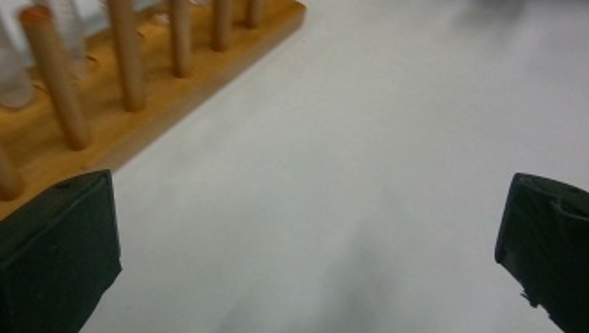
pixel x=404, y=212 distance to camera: 18 cm.
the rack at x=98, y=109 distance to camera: 17 cm.
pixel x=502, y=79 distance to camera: 26 cm.
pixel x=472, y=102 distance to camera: 24 cm.
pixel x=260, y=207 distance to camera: 17 cm.
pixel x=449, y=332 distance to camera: 15 cm.
